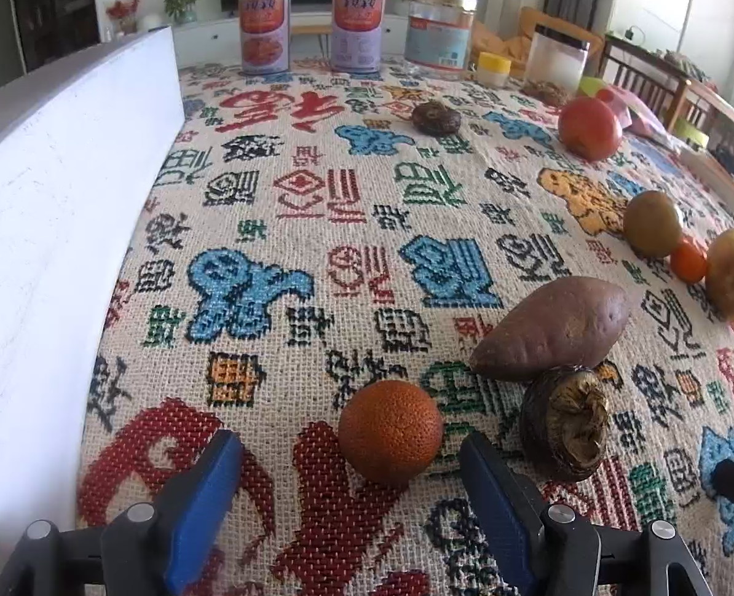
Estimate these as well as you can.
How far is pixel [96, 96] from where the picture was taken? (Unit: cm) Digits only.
12.8
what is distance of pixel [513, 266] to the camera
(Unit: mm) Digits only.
193
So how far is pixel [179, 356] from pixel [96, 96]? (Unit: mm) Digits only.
134
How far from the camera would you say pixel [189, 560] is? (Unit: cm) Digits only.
6.0
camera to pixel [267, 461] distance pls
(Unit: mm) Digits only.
114
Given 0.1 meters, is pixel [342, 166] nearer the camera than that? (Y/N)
N
